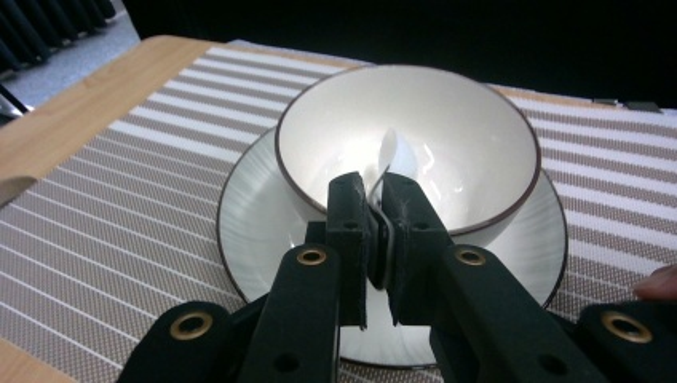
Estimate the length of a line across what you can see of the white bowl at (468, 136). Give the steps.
Actual size: about 11.2 cm
Edges: (282, 119), (538, 174)
Size in the image = sqrt((538 - 282)^2 + (174 - 119)^2) = 262 px
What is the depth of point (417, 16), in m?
1.037
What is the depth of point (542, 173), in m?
0.188
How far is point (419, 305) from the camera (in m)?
0.082
